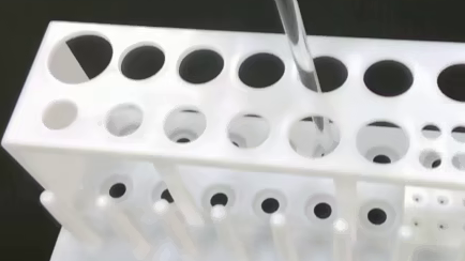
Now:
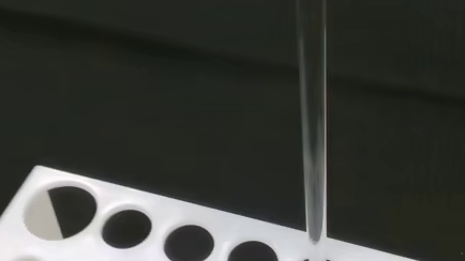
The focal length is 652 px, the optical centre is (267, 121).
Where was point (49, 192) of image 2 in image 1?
[67, 43]
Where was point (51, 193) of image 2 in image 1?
[69, 43]
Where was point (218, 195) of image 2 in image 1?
[231, 27]
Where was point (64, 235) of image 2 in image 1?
[89, 77]
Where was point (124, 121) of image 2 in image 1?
out of view
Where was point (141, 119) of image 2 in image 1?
out of view
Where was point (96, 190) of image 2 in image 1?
[109, 35]
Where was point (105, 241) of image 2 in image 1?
[126, 76]
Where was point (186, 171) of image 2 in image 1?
[197, 11]
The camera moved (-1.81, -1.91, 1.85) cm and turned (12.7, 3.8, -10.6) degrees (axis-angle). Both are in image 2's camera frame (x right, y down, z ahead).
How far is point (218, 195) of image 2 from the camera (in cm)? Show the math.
Same point in image 1: (231, 27)
Lens distortion: small
Without the rotation = (231, 27) rotated by (-12.7, -3.8, 10.6) degrees = (193, 162)
Disparity in y = 162 - 195 = -33 px
Pixels from centre = 162 - 121 = 41 px
Depth = (focal length × move down - pixels from centre × move ahead) / disparity = (652 × (-1.91) - 41 × 1.85) / (-33) = (-1245.32 - 75.85) / (-33) = -1321.17 / (-33) = 40.0 cm
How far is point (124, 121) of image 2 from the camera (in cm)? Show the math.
Same point in image 1: out of view, so can't triangulate
Depth by eye ≈ 44.7 cm
